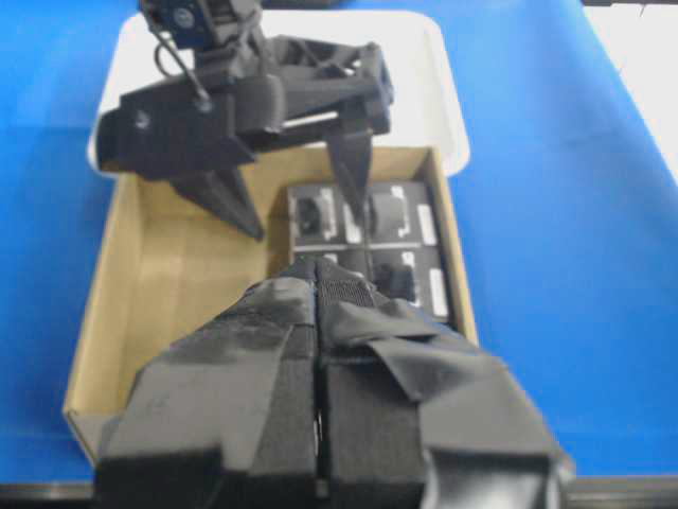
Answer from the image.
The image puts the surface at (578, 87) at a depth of 646 mm.
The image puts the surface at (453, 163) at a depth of 533 mm.
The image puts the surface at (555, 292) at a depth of 489 mm.
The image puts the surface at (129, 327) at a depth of 457 mm.
